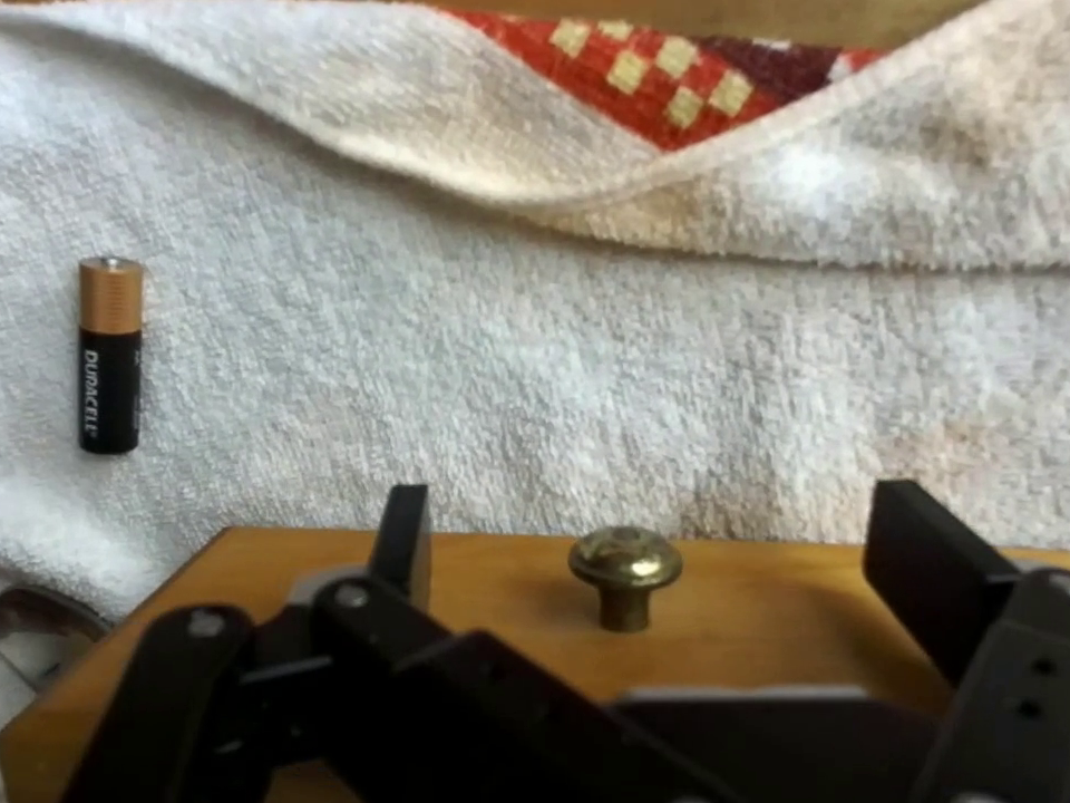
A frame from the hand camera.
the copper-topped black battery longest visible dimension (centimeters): 5
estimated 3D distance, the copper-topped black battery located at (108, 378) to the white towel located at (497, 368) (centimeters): 10
